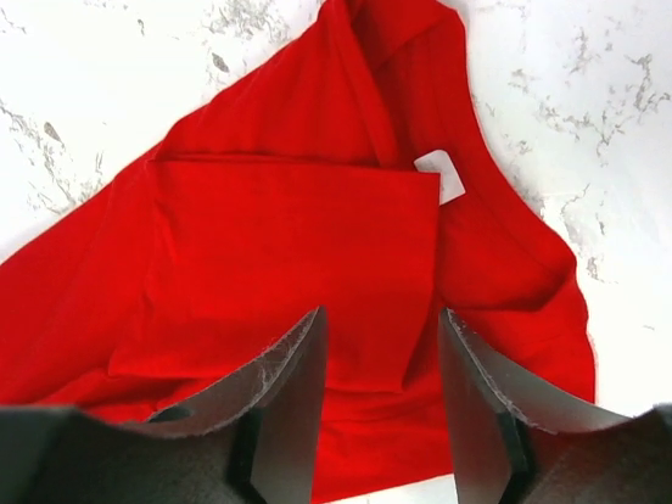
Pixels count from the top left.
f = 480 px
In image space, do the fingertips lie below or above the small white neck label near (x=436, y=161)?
below
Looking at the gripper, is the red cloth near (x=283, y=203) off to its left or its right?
left
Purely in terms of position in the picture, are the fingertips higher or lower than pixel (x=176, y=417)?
higher
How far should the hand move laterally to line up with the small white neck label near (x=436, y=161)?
2.6 centimetres right
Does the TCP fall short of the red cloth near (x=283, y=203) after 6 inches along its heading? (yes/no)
no
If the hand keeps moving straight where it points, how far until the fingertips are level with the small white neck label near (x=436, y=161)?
around 10.4 centimetres
